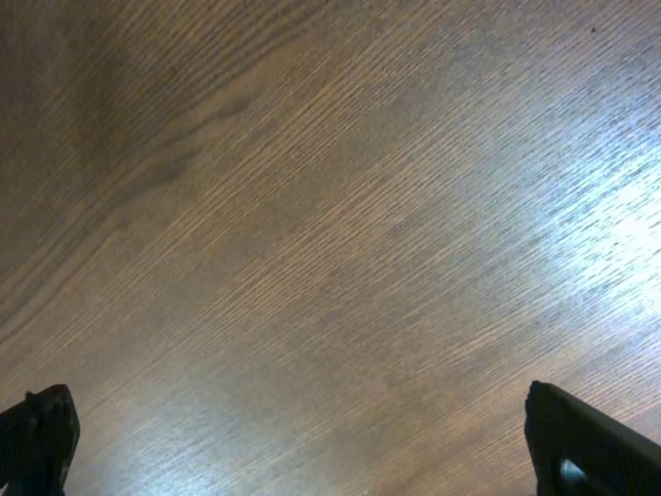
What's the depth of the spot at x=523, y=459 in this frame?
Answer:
About 29.2 centimeters
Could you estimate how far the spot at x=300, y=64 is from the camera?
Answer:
About 21.5 centimeters
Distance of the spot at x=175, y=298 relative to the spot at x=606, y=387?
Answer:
About 25.7 centimeters
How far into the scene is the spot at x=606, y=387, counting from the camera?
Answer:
About 27.3 centimeters
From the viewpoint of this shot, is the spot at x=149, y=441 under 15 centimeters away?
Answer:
No
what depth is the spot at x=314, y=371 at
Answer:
About 27.4 centimeters
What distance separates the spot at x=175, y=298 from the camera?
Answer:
About 25.9 centimeters
